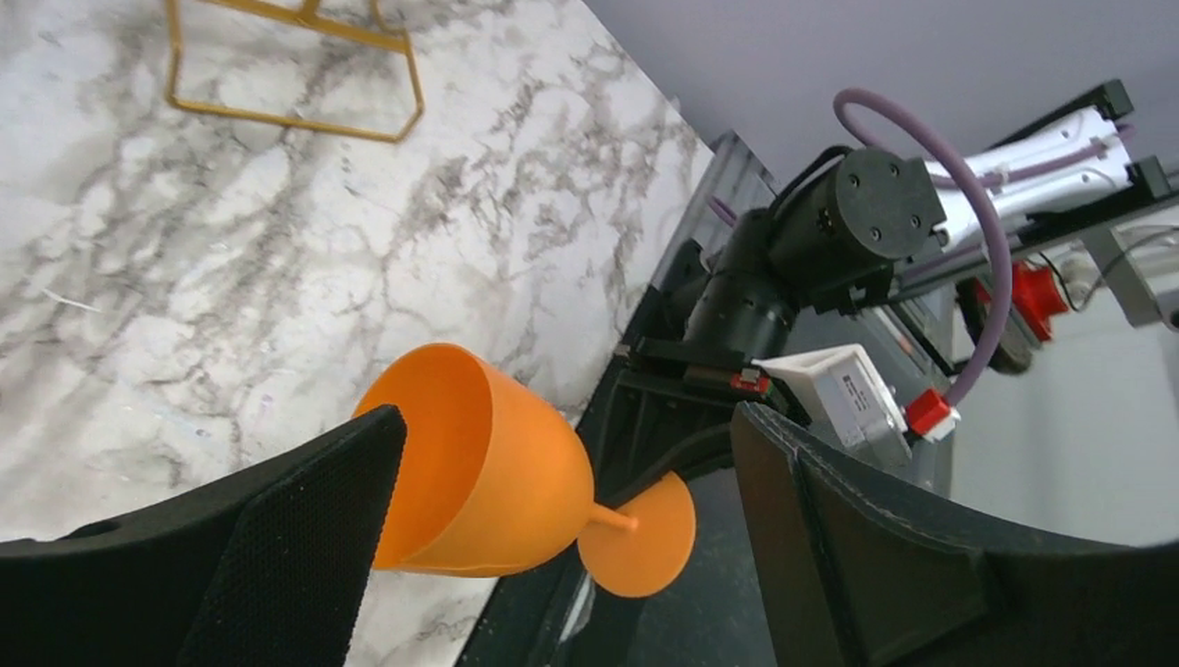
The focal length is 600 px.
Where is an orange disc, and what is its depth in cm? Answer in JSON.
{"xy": [636, 559], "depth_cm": 32.7}
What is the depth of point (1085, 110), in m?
0.426
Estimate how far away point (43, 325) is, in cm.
30.7
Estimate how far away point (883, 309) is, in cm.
91.5
